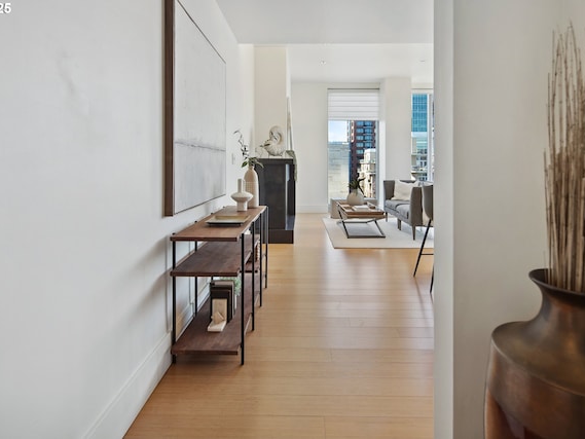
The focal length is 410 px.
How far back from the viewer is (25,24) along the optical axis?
1026 mm

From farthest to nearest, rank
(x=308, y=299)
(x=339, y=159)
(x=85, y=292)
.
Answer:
(x=339, y=159)
(x=308, y=299)
(x=85, y=292)

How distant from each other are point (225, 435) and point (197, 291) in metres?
1.37

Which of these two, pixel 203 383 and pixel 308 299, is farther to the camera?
pixel 308 299

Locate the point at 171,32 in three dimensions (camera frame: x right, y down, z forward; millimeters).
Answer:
(-614, -947, 2075)

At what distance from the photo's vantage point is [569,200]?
0.93 metres

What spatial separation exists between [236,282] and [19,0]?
1819mm

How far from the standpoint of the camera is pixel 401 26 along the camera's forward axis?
12.4 ft

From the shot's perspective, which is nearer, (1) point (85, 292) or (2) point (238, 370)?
(1) point (85, 292)

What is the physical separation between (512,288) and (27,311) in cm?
135

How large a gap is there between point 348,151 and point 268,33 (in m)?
6.37

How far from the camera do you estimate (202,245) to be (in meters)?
2.86

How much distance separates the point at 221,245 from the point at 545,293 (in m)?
2.13

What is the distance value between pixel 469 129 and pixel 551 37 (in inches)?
14.2

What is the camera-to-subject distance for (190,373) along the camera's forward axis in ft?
6.79

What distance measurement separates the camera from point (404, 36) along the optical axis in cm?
406

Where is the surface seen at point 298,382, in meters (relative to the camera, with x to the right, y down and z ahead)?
(0.03, 0.79, 1.99)

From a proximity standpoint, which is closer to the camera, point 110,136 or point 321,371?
point 110,136

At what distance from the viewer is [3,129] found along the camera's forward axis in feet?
3.13

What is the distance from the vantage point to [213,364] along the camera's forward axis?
217cm

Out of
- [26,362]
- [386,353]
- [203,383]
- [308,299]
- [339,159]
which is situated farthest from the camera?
[339,159]

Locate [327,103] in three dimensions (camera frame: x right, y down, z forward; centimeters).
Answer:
(83, -277, 978)

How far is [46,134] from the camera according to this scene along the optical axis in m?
1.11
